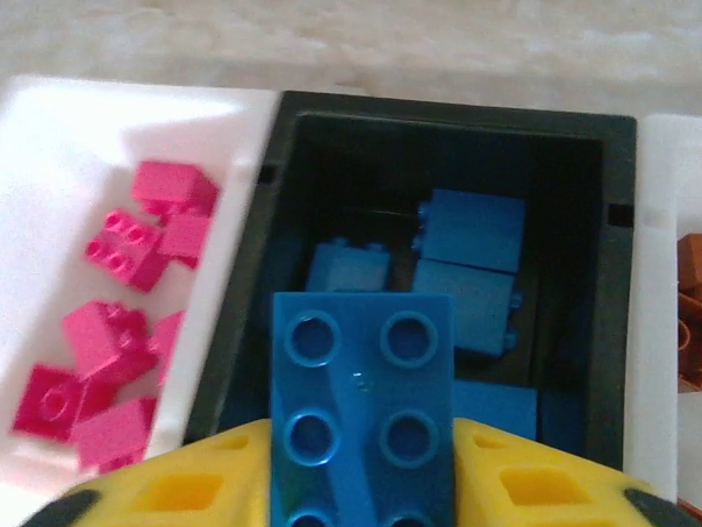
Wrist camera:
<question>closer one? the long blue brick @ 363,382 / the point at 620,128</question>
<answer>long blue brick @ 363,382</answer>
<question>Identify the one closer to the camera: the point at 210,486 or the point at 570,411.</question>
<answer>point at 210,486</answer>
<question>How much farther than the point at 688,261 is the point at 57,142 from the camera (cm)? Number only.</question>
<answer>3.6</answer>
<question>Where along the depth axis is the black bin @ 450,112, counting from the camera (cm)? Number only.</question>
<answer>15.3</answer>
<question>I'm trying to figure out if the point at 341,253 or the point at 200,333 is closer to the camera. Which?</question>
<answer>point at 200,333</answer>
